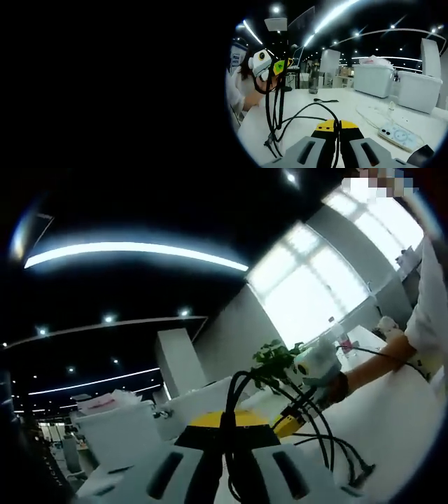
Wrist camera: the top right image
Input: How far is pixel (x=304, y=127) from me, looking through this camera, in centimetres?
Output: The camera is 17 cm from pixel (x=304, y=127).
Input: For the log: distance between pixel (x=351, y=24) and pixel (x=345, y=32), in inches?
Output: roughly 28 in
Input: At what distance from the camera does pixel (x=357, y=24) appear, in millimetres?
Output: 2160 mm from the camera.
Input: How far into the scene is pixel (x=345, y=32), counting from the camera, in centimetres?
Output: About 294 cm from the camera.
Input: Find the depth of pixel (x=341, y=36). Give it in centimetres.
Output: Its depth is about 333 cm.
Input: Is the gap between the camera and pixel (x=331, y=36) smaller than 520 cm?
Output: yes
